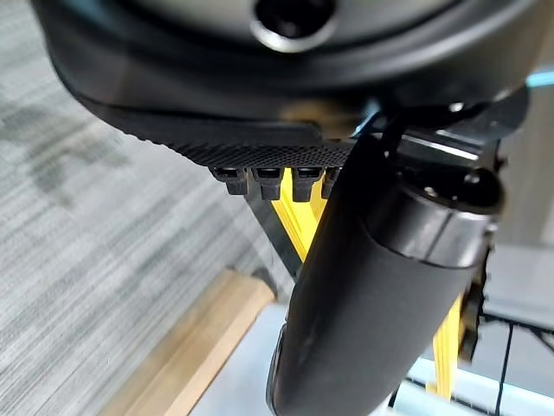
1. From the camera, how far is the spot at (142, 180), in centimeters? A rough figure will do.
It's 66 cm away.
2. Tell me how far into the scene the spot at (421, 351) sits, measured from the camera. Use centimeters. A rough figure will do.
Around 8 cm.
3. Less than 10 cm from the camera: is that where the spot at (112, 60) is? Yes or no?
yes
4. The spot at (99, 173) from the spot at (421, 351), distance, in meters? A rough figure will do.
Estimated: 0.71 m.
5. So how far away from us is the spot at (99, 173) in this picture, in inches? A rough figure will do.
Roughly 24 in.
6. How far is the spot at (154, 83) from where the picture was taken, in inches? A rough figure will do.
Depth: 2 in.
